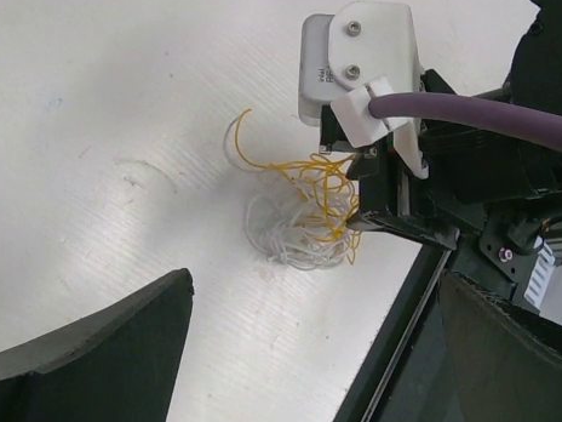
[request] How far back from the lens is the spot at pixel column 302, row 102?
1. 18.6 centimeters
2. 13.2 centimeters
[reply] 1
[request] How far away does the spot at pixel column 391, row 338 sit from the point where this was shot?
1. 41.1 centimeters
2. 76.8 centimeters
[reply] 1
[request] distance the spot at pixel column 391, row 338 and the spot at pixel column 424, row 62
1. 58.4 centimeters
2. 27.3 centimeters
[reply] 2
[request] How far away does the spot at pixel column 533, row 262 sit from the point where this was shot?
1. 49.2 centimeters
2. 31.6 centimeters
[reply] 1
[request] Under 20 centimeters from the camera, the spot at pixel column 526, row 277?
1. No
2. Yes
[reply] 1
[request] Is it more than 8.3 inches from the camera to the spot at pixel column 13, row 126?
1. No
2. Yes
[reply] 2
